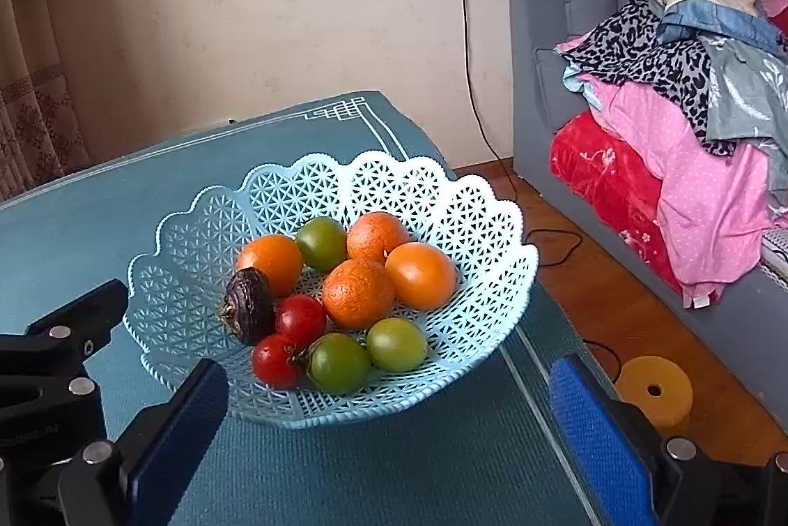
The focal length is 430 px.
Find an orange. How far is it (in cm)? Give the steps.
Location: (421, 273)
Edge pixels: (411, 243), (436, 308)
Size in the image = √((436 − 411)² + (308 − 243)²) = 70 px
True size ≈ 3.9 cm
Depth = focal length × true size ÷ size in the image = 430 × 3.9 ÷ 70 = 24.0 cm
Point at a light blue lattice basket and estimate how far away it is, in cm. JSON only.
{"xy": [178, 286], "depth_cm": 22.2}
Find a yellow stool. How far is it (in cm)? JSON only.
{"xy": [650, 384], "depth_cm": 75.6}
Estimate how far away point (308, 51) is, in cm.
138.5
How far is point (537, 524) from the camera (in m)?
0.140
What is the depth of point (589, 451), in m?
0.083
